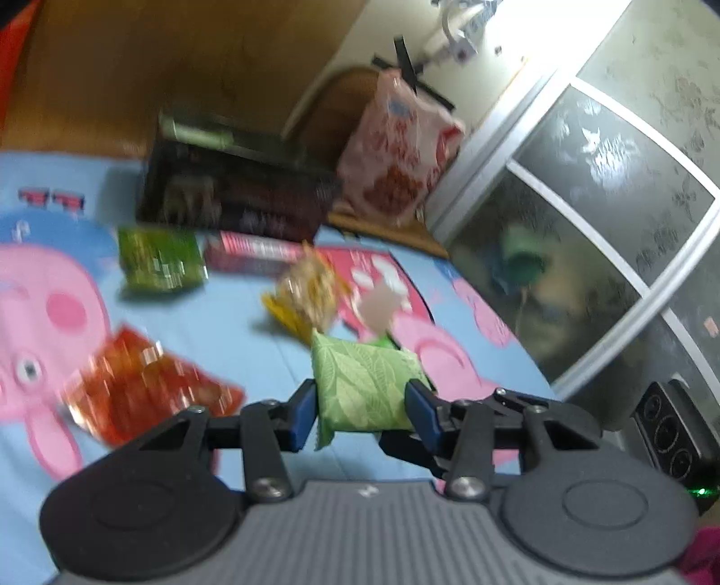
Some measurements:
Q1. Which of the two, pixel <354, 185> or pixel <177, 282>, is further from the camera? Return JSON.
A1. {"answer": "pixel <354, 185>"}

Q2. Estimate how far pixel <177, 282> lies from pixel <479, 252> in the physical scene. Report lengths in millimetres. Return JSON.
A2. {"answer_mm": 644}

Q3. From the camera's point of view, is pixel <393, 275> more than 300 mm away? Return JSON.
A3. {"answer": true}

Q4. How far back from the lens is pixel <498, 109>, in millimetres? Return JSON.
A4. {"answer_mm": 593}

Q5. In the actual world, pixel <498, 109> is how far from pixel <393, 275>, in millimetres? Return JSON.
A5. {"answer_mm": 496}

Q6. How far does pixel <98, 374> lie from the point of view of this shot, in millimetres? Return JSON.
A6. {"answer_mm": 130}

